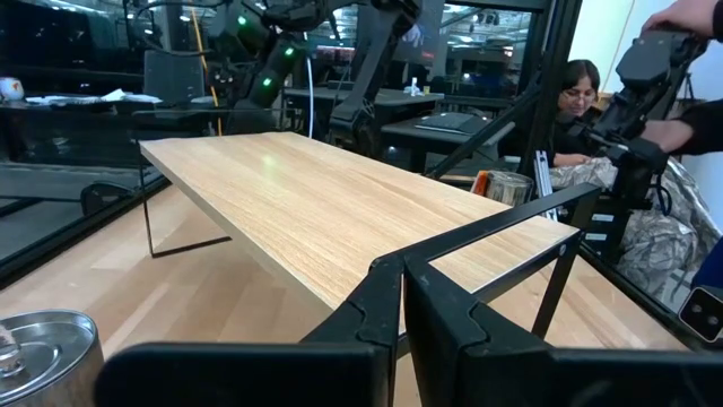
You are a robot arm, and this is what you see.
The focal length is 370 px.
<question>please estimate depth for the point at (92, 36)
(in cm) Leave out the unit.</question>
<answer>317.5</answer>
<question>Give an estimate of the distance between the point at (476, 126) and the point at (92, 36). (in cm) Leave out the unit.</question>
<answer>358.0</answer>
<question>Work out how far the point at (403, 128) is from the camera's viewpoint. (in cm) Leave out the unit.</question>
<answer>118.1</answer>
<question>At what distance from the camera does the point at (227, 254) appear in cm? Leave out the unit.</question>
<answer>48.3</answer>
<question>Hey, which is nearer the camera, the point at (427, 231) or the point at (278, 183)?</question>
<answer>point at (427, 231)</answer>
<question>Check: the point at (476, 126) nearer than 52 centimeters to camera? Return a boolean.</question>
<answer>false</answer>
